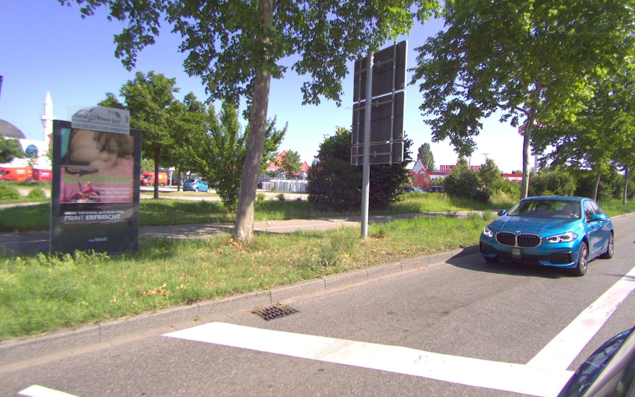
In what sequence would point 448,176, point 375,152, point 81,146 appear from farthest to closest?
point 448,176 > point 375,152 > point 81,146

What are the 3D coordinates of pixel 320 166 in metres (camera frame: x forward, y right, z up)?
(18.62, 0.17, 1.65)

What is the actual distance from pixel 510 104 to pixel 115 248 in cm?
1729

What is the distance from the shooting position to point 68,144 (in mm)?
6092

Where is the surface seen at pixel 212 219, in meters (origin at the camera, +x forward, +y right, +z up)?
(12.62, -3.85, -0.73)

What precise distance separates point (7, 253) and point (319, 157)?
1523 centimetres

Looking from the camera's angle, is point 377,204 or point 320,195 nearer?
point 320,195

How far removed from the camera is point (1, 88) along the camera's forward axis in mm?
5388

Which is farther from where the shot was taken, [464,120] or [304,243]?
[464,120]

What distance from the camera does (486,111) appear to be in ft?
56.6

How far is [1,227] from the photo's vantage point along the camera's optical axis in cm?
873

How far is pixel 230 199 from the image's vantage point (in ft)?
49.9

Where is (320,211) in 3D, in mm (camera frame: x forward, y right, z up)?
(18223, 161, -662)

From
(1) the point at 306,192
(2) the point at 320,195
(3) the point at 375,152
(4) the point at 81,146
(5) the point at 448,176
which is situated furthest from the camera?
(5) the point at 448,176

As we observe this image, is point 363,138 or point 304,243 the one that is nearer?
point 304,243

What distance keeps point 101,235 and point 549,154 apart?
106 ft

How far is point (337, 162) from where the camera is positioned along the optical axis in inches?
723

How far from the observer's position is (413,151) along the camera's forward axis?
20353 millimetres

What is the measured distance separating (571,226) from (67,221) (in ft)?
29.9

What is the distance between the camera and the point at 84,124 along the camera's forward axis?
6.21 meters

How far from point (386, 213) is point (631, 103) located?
1941 centimetres

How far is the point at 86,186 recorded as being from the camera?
20.8 feet

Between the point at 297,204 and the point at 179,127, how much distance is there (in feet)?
25.7
